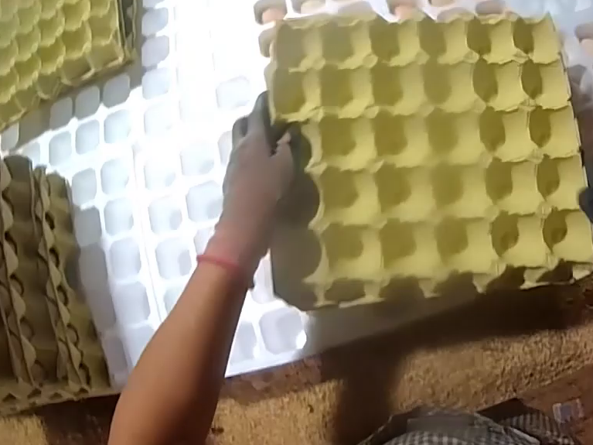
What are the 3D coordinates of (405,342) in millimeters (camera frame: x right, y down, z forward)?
(123, 146, 552)

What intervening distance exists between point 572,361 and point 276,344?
14.52 inches

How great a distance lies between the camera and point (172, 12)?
0.666m

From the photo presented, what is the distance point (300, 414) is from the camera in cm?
57.6

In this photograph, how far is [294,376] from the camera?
58.7cm

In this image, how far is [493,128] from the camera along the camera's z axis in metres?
0.420

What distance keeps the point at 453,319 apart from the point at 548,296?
12.0cm

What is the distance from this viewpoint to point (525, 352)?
20.29 inches

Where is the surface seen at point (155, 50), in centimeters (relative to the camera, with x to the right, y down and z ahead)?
(-22.1, -23.7, 65.2)

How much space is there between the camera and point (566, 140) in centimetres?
38.9

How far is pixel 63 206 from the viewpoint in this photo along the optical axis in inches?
24.09

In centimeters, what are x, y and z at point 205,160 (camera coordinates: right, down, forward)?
(-11.7, -7.3, 59.3)

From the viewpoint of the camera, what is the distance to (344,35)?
1.463 ft

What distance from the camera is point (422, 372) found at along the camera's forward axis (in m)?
0.537
